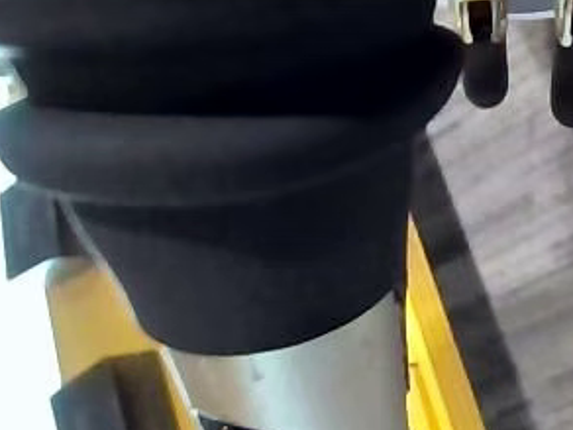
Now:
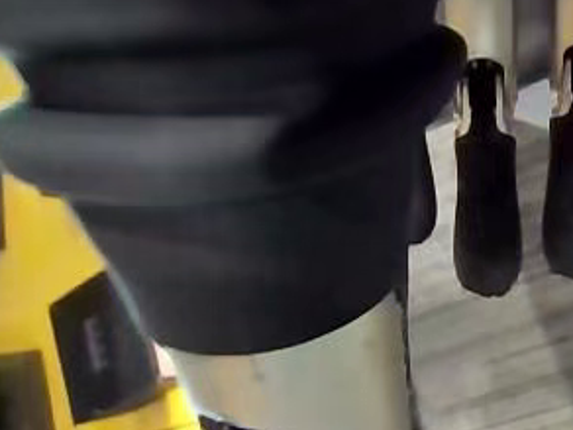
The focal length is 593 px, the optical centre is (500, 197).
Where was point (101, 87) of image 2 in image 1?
on the gripper
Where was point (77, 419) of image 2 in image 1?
hidden
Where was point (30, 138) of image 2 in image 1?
on the gripper
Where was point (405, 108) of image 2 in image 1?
on the gripper
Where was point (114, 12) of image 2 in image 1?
on the gripper
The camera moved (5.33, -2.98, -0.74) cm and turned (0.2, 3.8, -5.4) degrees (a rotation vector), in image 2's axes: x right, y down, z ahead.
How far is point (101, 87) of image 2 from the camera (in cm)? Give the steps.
Same point in image 1: it moves with the camera, so can't triangulate
Estimated depth: about 4.7 cm
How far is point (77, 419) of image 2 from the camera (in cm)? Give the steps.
Same point in image 1: hidden, so can't triangulate
Estimated depth: about 49.1 cm
